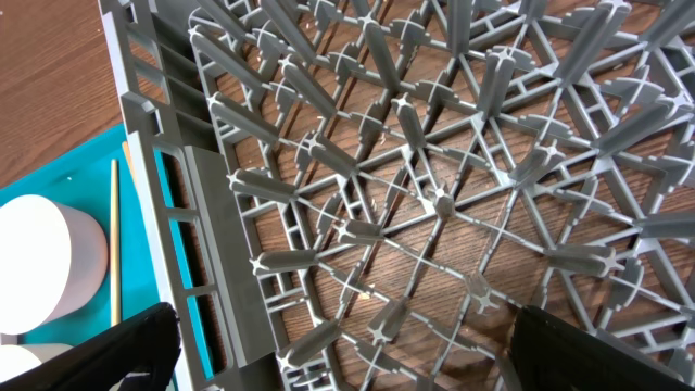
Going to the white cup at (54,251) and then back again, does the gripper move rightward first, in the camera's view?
No.

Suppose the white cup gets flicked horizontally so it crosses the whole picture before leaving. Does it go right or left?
Right.

